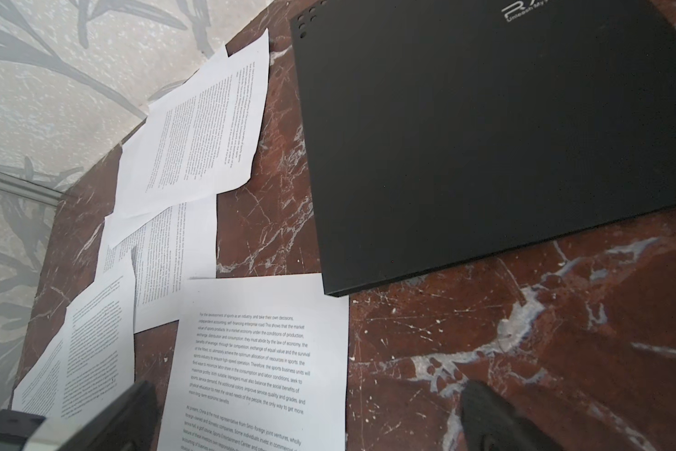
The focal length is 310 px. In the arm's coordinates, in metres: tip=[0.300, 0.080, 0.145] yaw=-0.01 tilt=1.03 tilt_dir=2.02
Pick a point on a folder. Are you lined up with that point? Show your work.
Folder: pixel (495, 121)
Where the gripper would land if it went straight down: (428, 376)
Error right in the picture ≈ 0.071 m
Error up in the picture ≈ 0.149 m
Picture right, in the arm's axes = (cos(yaw), sin(yaw)) = (cos(-0.01), sin(-0.01)) = (1.000, -0.010)
Picture up, in the arm's axes = (-sin(yaw), cos(yaw)) = (0.010, 1.000)
Move = error right * picture right + error up * picture up = 0.071 * (1.000, -0.010) + 0.149 * (0.010, 1.000) = (0.072, 0.148) m
New position = tip + move = (0.300, 0.080) + (0.072, 0.148) = (0.372, 0.228) m
Length of the move = sqrt(0.072^2 + 0.148^2) = 0.165 m
Lined up (within 0.02 m)? 0.165 >= 0.02, so no
